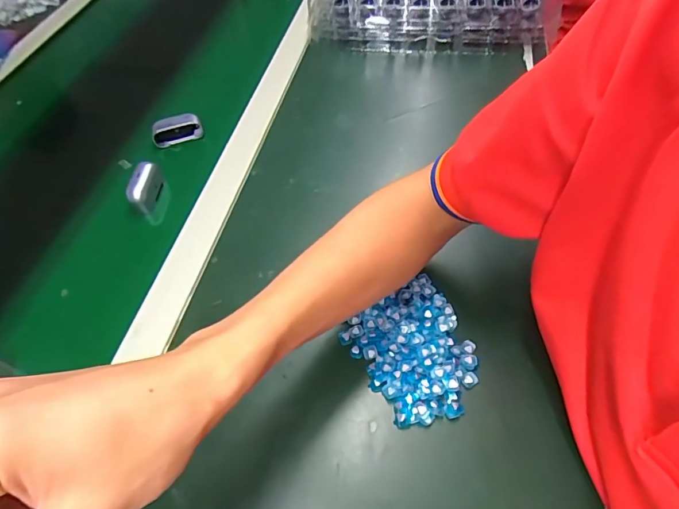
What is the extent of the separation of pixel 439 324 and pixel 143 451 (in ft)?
0.857

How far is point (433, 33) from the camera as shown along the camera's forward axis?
24.42 inches

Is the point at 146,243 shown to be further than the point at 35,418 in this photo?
Yes

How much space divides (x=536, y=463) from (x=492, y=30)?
54.7 centimetres

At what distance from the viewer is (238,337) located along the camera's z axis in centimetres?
21.4

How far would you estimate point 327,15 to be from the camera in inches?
25.14

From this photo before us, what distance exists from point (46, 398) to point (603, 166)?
276 mm

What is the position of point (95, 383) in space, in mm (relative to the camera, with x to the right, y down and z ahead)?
(-97, 51, 172)

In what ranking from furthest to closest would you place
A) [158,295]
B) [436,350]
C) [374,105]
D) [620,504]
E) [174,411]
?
1. [374,105]
2. [158,295]
3. [436,350]
4. [620,504]
5. [174,411]

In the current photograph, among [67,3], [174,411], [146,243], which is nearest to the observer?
[174,411]

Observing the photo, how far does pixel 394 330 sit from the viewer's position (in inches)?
14.31

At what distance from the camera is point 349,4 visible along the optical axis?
24.67 inches

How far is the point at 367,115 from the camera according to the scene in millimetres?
569

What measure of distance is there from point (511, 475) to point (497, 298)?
0.141m

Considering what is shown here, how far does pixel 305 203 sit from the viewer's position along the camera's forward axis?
0.481 metres

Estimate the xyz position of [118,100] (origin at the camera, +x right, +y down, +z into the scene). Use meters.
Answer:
(-0.506, -0.351, 0.991)

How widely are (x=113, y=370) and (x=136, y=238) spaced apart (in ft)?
1.180

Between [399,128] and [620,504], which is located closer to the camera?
[620,504]

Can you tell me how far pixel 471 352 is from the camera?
0.360m

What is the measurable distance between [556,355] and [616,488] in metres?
0.085

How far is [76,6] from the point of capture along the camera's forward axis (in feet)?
2.618

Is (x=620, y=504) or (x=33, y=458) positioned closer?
(x=33, y=458)

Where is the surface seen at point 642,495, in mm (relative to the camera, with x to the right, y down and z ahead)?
(159, 126, 227)
